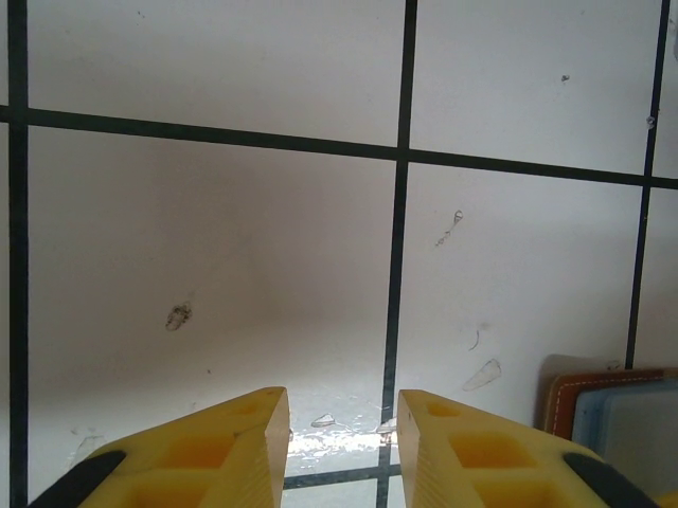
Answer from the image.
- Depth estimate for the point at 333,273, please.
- 124 mm.
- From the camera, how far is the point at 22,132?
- 99 mm.
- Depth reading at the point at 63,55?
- 100 mm.
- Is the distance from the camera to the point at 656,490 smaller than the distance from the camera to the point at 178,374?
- No.
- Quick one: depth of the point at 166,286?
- 111 mm.
